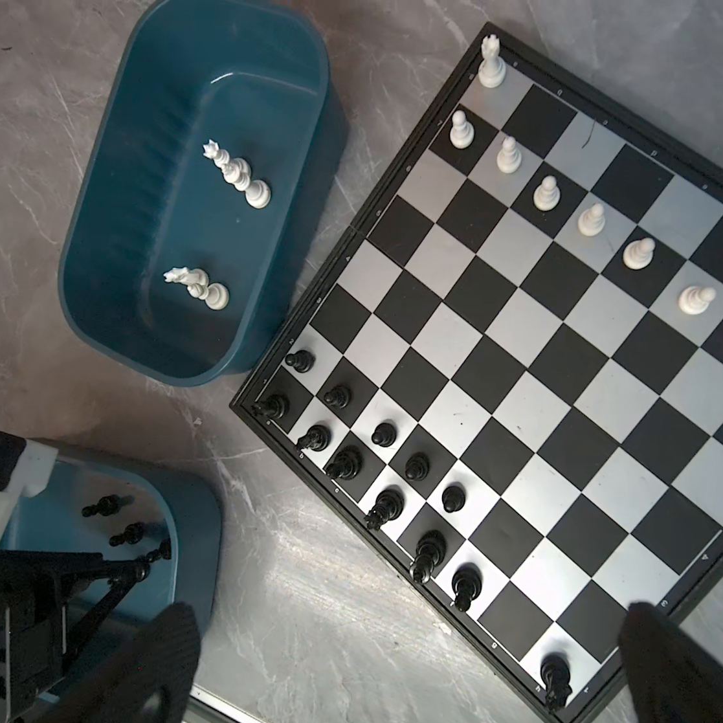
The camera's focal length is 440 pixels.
<question>If a marble started at the glossy black chessman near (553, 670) and rolled straight toward the right edge of the photo, would it cross the photo's centre line?
1) yes
2) no</question>
<answer>2</answer>
<question>Is the glossy black chessman neither left of the centre nor in the exact middle of the photo?
1) no
2) yes</question>
<answer>2</answer>
